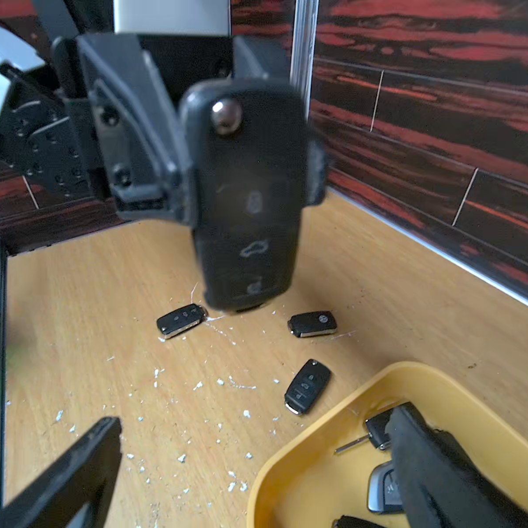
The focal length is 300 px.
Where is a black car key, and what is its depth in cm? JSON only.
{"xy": [310, 382], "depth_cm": 35.5}
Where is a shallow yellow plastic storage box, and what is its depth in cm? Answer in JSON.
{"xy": [310, 488], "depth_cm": 29.0}
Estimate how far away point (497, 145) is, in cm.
47.2
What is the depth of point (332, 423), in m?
0.28
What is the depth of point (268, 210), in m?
0.08
